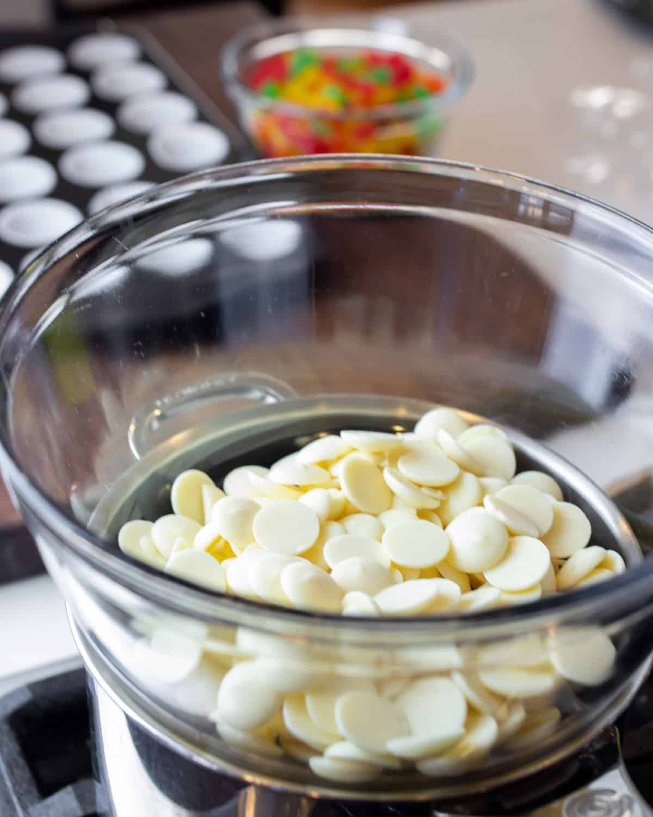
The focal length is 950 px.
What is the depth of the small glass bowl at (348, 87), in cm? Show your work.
Edge pixels: (223, 80), (473, 77)
True span ≈ 24.8 cm
Span in the image = √((473 − 223)² + (80 − 77)²) = 250 px
Depth = focal length × true span / span in the image = 950 × 24.8 / 250 = 94.2 cm
